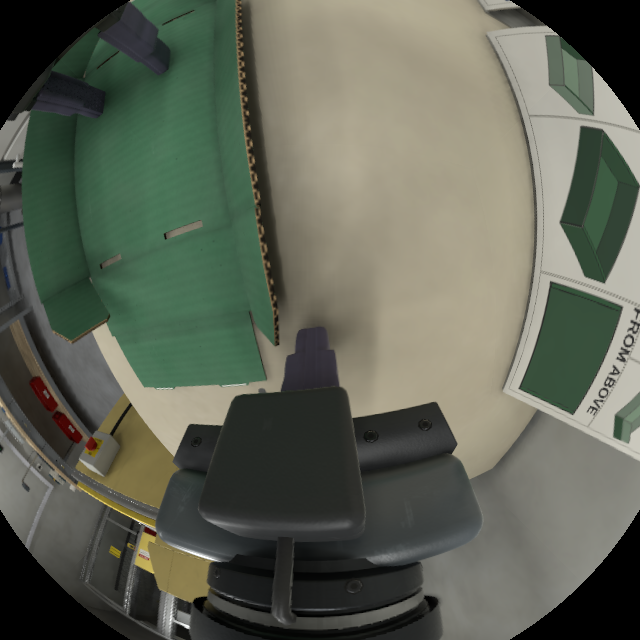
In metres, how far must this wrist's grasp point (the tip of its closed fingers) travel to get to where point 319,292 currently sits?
0.037

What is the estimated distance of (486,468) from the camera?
1.194 ft

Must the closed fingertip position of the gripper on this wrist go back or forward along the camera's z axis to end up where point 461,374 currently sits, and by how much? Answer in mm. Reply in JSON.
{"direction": "forward", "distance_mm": 37}

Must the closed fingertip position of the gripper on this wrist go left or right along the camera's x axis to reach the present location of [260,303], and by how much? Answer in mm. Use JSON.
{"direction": "left", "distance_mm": 28}

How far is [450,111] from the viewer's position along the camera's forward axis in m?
0.091

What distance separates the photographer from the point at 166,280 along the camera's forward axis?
0.134 meters

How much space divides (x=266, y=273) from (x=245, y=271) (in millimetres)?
38

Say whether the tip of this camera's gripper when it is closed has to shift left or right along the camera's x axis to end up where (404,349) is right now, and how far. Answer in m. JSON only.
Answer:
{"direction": "right", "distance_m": 0.073}

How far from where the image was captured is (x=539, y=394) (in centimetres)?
16.3

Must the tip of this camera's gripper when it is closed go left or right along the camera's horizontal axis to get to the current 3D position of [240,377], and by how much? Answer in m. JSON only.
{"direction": "left", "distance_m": 0.062}

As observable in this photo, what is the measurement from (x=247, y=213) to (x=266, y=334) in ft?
0.228

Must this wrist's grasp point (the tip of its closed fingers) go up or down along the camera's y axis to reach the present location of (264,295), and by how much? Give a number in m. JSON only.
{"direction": "up", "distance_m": 0.029}

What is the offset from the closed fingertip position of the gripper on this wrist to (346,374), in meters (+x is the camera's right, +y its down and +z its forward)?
(0.026, 0.028, 0.023)

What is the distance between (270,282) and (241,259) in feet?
0.138

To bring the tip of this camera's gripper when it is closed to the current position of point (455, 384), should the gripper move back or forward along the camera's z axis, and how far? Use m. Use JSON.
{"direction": "forward", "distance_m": 0.042}

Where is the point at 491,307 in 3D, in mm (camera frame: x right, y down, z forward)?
(156, -11, 162)

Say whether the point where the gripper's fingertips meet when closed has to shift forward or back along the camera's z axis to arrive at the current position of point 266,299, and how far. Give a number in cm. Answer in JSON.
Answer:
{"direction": "back", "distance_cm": 5.5}

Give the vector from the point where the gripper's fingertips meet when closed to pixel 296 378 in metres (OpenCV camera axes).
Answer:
(-0.007, 0.011, -0.052)

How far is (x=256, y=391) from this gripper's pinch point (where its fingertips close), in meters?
0.074

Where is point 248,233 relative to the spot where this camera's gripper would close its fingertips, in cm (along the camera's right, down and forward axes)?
(-2.9, -5.7, -6.3)
